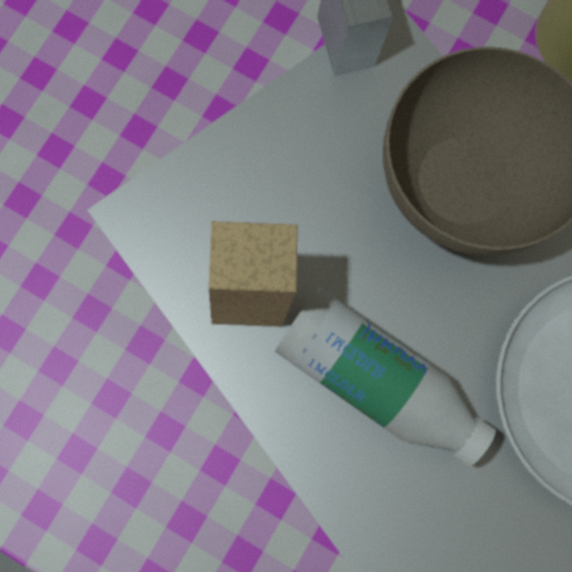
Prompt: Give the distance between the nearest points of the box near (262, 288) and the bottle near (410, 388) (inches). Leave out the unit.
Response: 0.3

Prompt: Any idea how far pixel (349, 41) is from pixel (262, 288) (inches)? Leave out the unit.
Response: 8.5

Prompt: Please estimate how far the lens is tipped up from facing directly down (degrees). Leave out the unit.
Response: 13

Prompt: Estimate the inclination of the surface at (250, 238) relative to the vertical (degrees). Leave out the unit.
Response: 90

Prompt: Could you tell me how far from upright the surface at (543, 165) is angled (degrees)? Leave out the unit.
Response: 42

